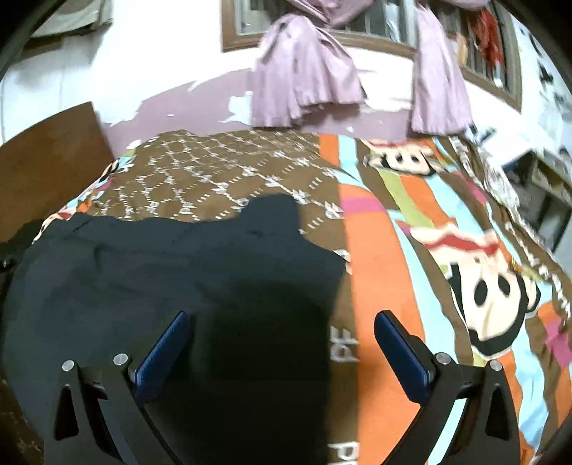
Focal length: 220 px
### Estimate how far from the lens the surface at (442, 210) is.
Looks like 45.4 cm.

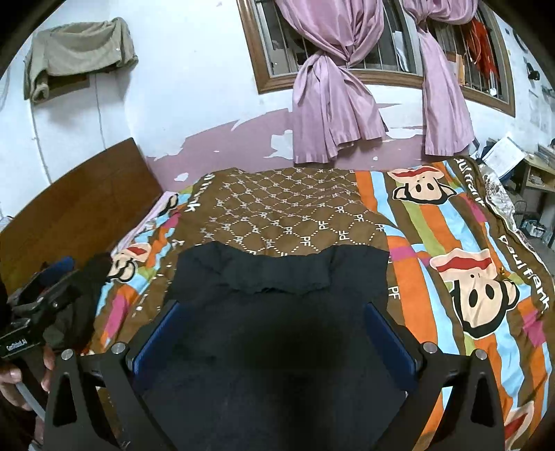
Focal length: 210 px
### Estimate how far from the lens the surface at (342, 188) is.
Looks like 76.1 cm.

